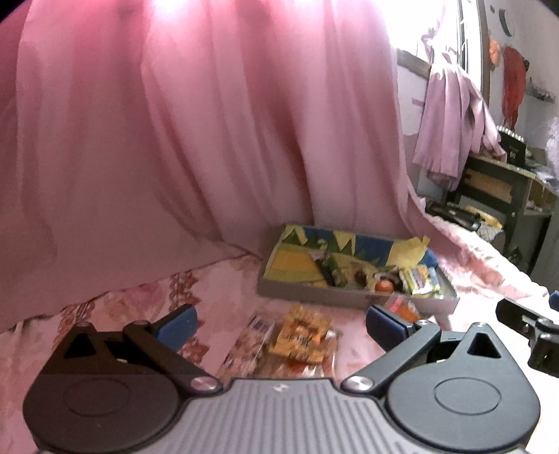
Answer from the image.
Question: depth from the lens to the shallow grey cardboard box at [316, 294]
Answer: ~40.9 cm

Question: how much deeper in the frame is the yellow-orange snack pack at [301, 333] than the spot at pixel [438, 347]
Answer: ~23.7 cm

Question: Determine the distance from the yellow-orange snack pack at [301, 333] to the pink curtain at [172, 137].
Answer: ~40.1 cm

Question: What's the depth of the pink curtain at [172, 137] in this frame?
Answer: ~44.8 cm

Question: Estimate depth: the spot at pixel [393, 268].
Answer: ~54.5 cm

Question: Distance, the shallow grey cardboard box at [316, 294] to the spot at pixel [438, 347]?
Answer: ~33.7 cm

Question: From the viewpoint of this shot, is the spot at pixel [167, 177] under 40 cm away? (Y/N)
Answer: N

